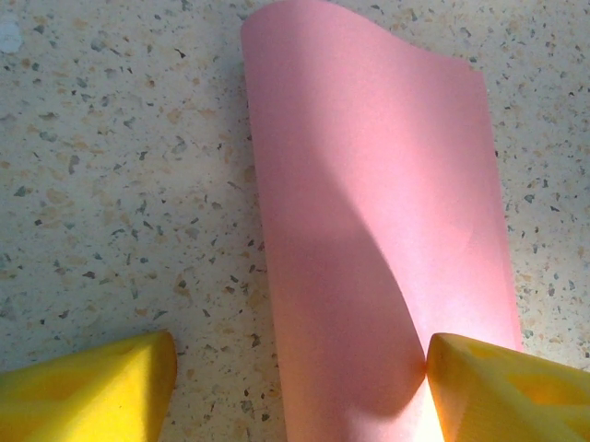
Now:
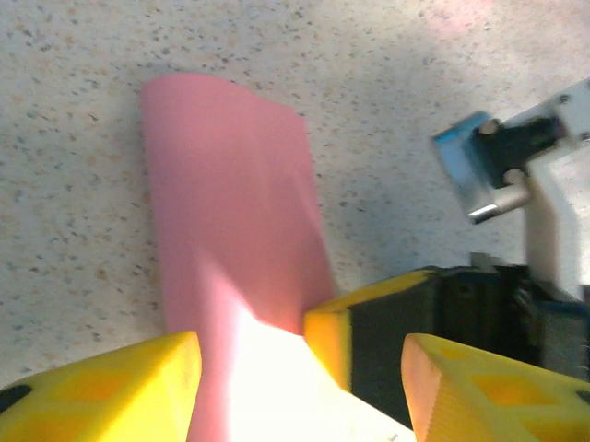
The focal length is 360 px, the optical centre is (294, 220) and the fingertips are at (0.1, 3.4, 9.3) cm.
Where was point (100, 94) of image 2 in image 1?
[192, 19]
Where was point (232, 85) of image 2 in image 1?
[373, 15]
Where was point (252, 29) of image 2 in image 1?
out of view
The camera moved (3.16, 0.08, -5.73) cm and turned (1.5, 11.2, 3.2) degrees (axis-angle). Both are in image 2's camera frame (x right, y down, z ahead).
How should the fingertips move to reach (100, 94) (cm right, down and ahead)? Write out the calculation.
In image 1: (192, 19)
Lens distortion: small
Without the rotation = (192, 19) rotated by (-1.5, -11.2, -3.2) degrees = (101, 24)
Shift in y = 24 - 94 = -70 px
Pixels from centre = 24 - 220 = -196 px
Depth = (focal length * move down - pixels from centre * move ahead) / shift = (360 * 0.08 - (-196) * (-5.73)) / (-70) = (28.8 - 1123.08) / (-70) = -1094.28 / (-70) = 15.6 cm
Right of the camera = (x - centre x) * depth / focal length = (100 - 294) * 15.6 / 360 = -8.4 cm
Down from the camera = (y - centre y) * depth / focal length = (94 - 220) * 15.6 / 360 = -5.5 cm
From the fingertips = (right, down, depth) - fingertips = (-8.4, -5.5, 15.6) - (0.1, 3.4, 9.3) = (-8.5, -8.9, 6.3) cm
Is that point where the fingertips would close? no
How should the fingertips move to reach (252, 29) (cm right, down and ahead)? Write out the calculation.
In image 1: out of view, so can't triangulate
Estimated depth: about 19.3 cm
Right of the camera = (x - centre x) * depth / focal length = (252 - 294) * 19.3 / 360 = -2.3 cm
Down from the camera = (y - centre y) * depth / focal length = (29 - 220) * 19.3 / 360 = -10.2 cm
From the fingertips = (right, down, depth) - fingertips = (-2.3, -10.2, 19.3) - (0.1, 3.4, 9.3) = (-2.4, -13.6, 10.0) cm
Is that point where the fingertips would close? no
